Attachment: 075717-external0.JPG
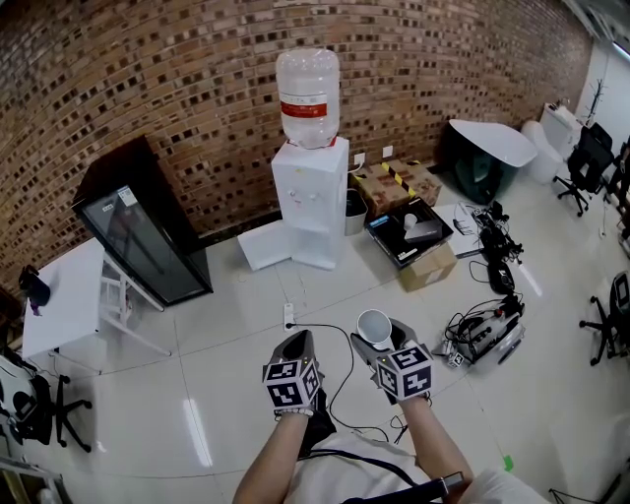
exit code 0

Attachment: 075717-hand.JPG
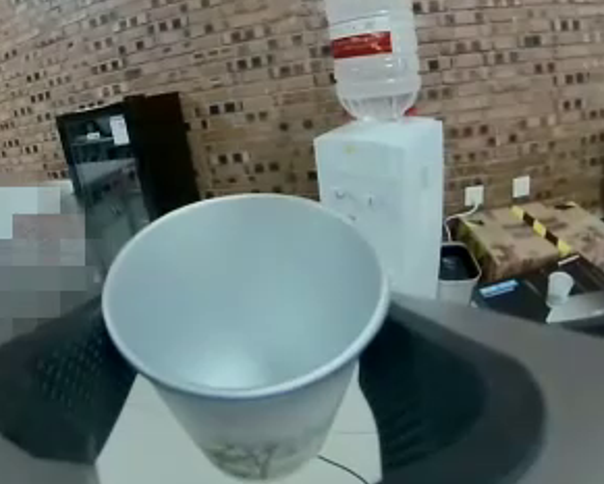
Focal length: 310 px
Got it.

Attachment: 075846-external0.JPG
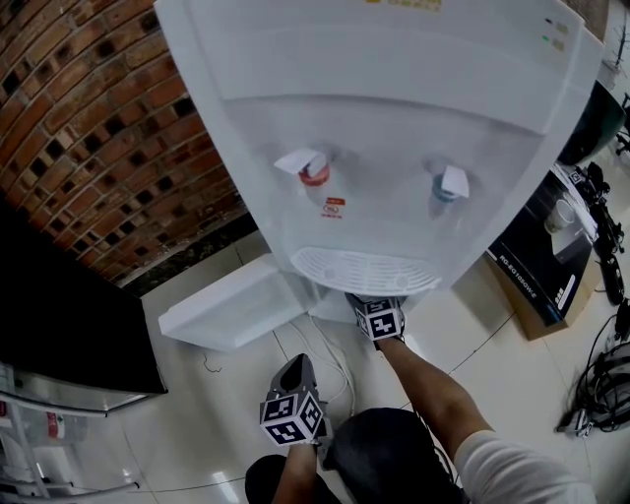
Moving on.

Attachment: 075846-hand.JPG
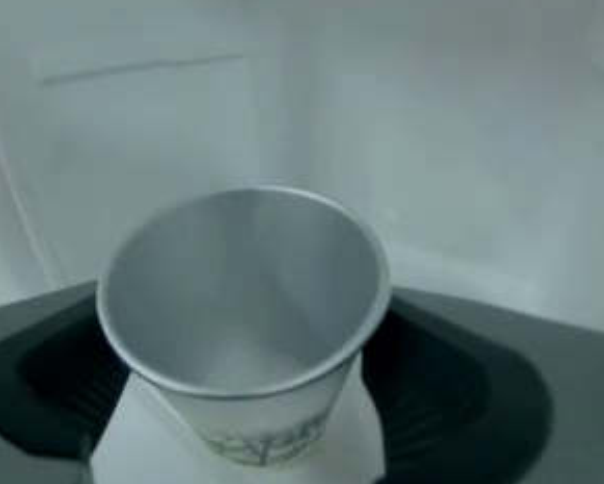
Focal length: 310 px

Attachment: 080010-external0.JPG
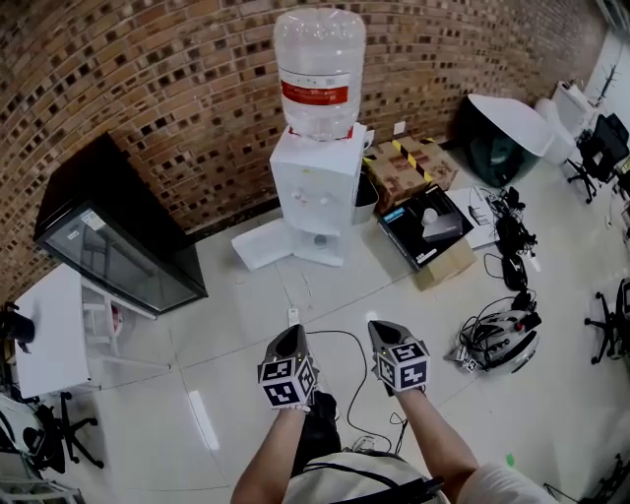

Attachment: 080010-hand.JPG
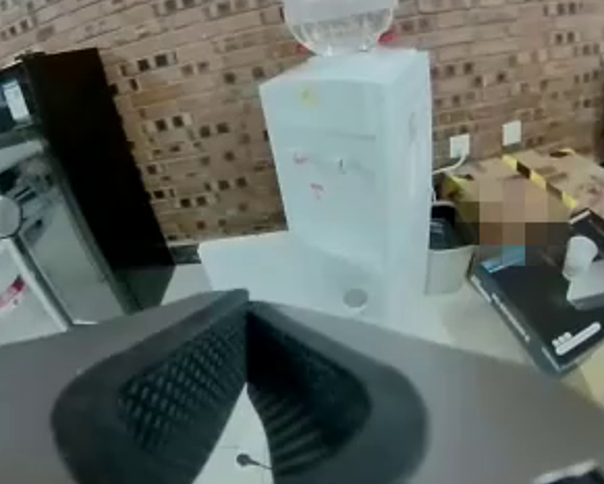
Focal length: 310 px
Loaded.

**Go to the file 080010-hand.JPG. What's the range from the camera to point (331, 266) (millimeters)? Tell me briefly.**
About 919 mm.

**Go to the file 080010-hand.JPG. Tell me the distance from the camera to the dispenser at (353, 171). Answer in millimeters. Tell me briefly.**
Estimated at 604 mm.

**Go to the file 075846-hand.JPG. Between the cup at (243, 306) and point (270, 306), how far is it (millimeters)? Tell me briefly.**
I'd say 9 mm.

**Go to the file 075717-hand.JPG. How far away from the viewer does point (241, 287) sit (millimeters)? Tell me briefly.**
About 110 mm from the camera.

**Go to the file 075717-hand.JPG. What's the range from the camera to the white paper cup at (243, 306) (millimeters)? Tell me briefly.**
About 112 mm from the camera.

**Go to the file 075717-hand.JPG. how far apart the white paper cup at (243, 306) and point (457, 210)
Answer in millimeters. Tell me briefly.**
Around 1487 mm, point to point.

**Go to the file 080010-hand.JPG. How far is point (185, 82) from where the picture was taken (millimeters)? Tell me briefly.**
The camera is 907 mm from point (185, 82).

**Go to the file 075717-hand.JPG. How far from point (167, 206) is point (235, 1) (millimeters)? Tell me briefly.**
Straight line: 867 mm.

